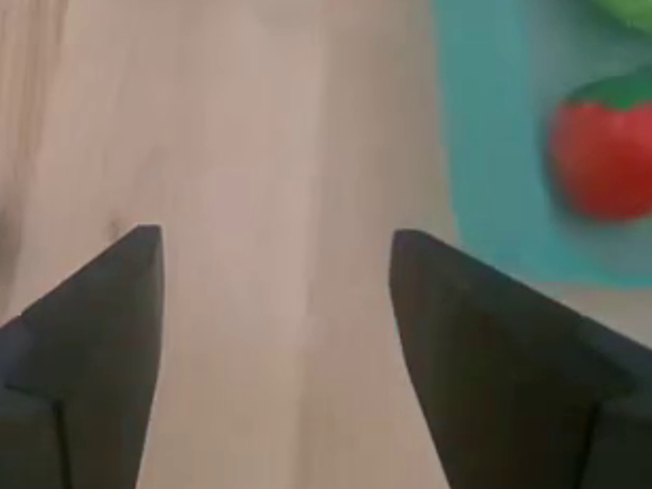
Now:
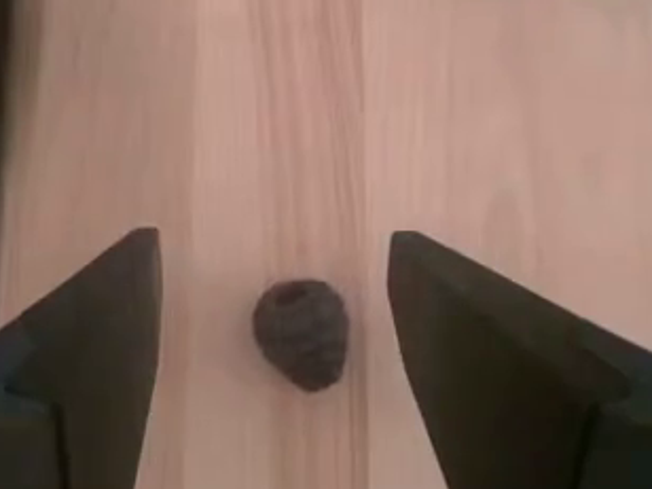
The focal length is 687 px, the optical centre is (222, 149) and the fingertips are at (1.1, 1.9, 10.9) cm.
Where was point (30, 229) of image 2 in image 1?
out of view
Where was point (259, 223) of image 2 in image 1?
out of view
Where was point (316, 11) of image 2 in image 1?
[32, 1]
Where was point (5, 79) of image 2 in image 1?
out of view
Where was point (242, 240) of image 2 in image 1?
out of view
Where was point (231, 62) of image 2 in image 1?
out of view
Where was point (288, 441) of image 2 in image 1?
out of view
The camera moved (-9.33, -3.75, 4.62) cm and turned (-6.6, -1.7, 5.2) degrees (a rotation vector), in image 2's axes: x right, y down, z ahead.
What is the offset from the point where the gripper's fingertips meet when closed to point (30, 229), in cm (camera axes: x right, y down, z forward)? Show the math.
In image 1: out of view, so can't triangulate
Depth ≈ 18.0 cm
Right of the camera = (x - centre x) · depth / focal length = (30 - 222) · 18.0 / 687 = -5.0 cm
Down from the camera = (y - centre y) · depth / focal length = (229 - 149) · 18.0 / 687 = 2.1 cm
From the fingertips = (right, down, depth) - fingertips = (-5.0, 2.1, 18.0) - (1.1, 1.9, 10.9) = (-6.1, 0.2, 7.1) cm
Between the fingers? no
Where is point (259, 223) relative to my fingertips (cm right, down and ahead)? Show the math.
In image 1: out of view, so can't triangulate
Depth ≈ 18.1 cm
Right of the camera = (x - centre x) · depth / focal length = (259 - 222) · 18.1 / 687 = 1.0 cm
Down from the camera = (y - centre y) · depth / focal length = (223 - 149) · 18.1 / 687 = 1.9 cm
From the fingertips = (right, down, depth) - fingertips = (1.0, 1.9, 18.1) - (1.1, 1.9, 10.9) = (-0.1, 0.0, 7.2) cm
Between the fingers? no
